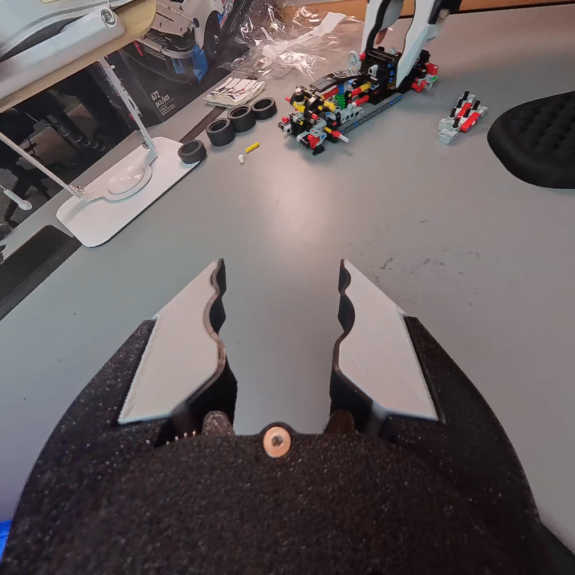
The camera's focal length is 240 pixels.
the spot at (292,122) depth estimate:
33 centimeters
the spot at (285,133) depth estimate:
37 centimeters
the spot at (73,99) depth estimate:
225 centimeters
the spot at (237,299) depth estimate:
25 centimeters
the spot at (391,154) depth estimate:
30 centimeters
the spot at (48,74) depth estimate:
25 centimeters
